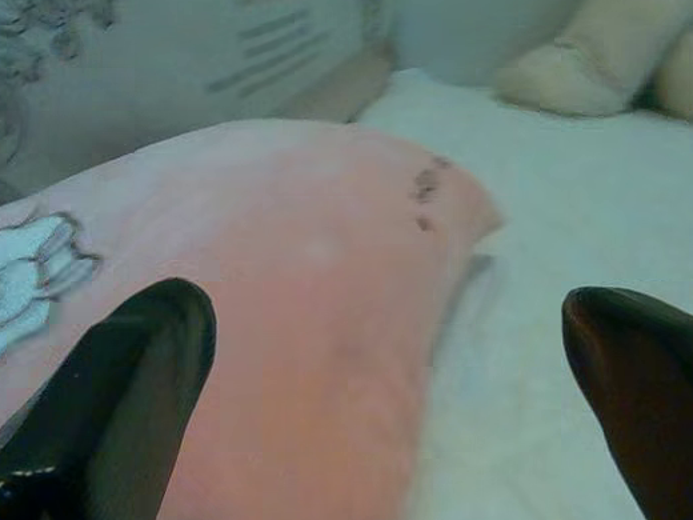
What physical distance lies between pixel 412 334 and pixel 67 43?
0.307 meters

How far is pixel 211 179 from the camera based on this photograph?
29.3cm

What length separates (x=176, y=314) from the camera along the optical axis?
0.291 ft

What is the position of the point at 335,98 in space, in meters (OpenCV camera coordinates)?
(-0.019, -0.266, 0.884)

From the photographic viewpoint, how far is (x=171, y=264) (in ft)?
0.761

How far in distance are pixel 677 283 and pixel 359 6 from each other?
77.4cm

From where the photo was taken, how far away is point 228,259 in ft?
0.798

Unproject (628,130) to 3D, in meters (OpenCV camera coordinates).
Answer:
(0.473, -0.218, 0.900)

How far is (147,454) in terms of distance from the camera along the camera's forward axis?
0.074 metres

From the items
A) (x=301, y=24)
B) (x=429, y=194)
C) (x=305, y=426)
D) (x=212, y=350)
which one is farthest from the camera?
(x=301, y=24)

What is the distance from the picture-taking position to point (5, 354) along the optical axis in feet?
0.624

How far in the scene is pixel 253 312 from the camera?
0.225 metres

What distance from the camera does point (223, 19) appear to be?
21.99 inches

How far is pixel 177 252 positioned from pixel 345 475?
118 millimetres

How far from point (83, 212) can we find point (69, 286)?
0.173 ft

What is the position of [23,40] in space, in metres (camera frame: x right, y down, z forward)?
(-0.201, -0.137, 0.334)

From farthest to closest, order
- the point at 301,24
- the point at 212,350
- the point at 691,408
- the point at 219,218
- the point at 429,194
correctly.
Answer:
the point at 301,24, the point at 429,194, the point at 219,218, the point at 212,350, the point at 691,408

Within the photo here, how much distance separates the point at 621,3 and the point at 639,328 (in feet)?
3.543

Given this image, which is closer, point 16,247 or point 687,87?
point 16,247

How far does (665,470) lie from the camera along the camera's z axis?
76 millimetres

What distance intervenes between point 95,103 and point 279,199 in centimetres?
19.8

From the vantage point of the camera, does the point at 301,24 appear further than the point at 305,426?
Yes

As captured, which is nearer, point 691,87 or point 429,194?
point 429,194
